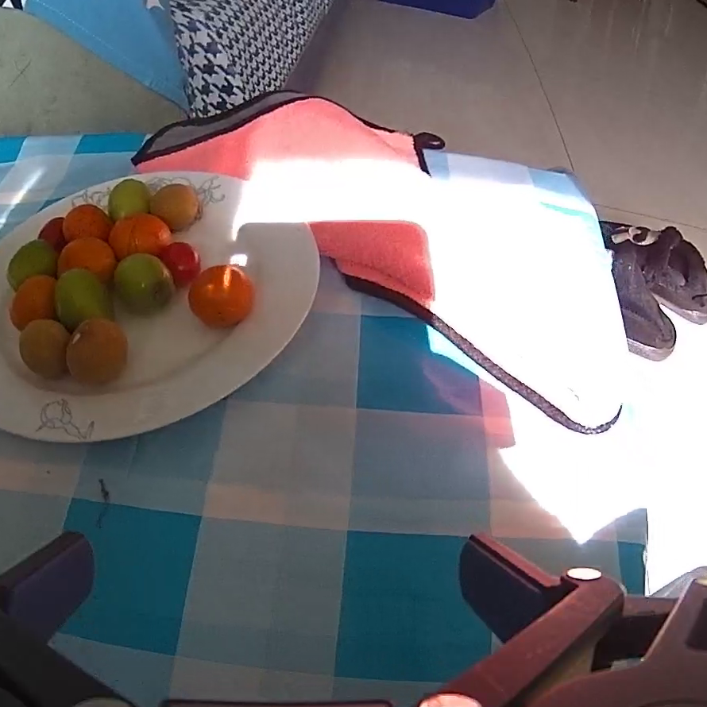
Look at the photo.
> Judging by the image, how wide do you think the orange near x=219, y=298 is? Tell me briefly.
About 3.0 centimetres, judging by the image.
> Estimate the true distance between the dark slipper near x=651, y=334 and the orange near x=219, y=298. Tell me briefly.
Around 62.0 centimetres, point to point.
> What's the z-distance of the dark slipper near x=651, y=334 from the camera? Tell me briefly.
63.3 centimetres from the camera.
